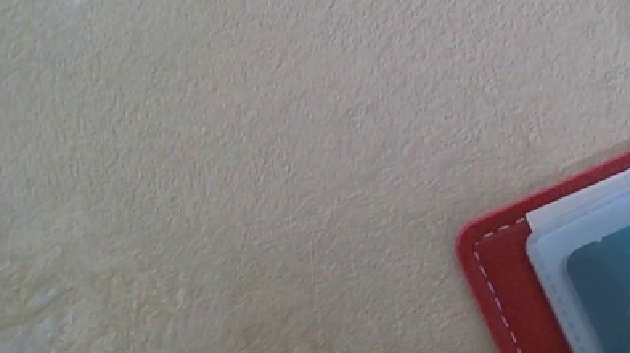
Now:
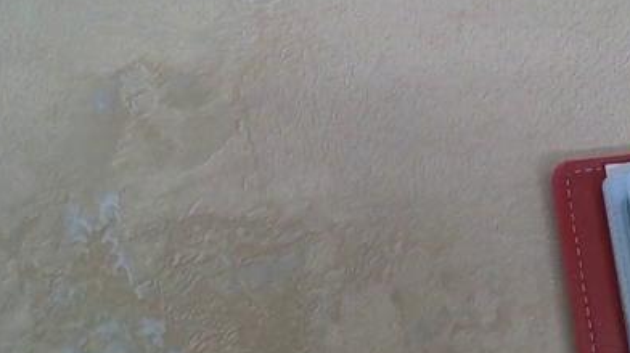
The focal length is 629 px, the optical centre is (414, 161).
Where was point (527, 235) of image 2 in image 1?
[358, 258]
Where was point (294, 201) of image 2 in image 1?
[43, 249]
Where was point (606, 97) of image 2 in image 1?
[460, 34]
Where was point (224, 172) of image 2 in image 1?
out of view
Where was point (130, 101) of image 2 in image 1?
out of view
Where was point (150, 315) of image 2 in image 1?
out of view
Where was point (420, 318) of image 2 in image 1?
out of view
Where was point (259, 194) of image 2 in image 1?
out of view
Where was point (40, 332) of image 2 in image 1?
out of view
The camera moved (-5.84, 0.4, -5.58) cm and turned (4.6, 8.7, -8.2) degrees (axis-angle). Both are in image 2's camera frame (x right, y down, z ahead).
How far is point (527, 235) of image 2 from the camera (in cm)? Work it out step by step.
Match in image 1: (358, 258)
Lens distortion: small
Corrected for the turn = (358, 258) rotated by (-4.6, -8.7, 8.2) degrees = (241, 297)
Shift in x = 241 − 527 = -286 px
Pixels from centre = 241 − 414 = -173 px
Depth = (focal length × move right − pixels from centre × move ahead) / shift = (629 × (-5.84) − (-173) × (-5.58)) / (-286) = (-3673.36 − 965.34) / (-286) = -4638.7 / (-286) = 16.2 cm
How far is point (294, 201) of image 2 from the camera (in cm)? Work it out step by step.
Match in image 1: (43, 249)
Lens distortion: small
Corrected for the turn = (43, 249) rotated by (-4.6, -8.7, 8.2) degrees = (-119, 246)
Shift in x = -119 − 294 = -413 px
Pixels from centre = -119 − 414 = -533 px
Depth = (focal length × move right − pixels from centre × move ahead) / shift = (629 × (-5.84) − (-533) × (-5.58)) / (-413) = (-3673.36 − 2974.14) / (-413) = -6647.5 / (-413) = 16.1 cm
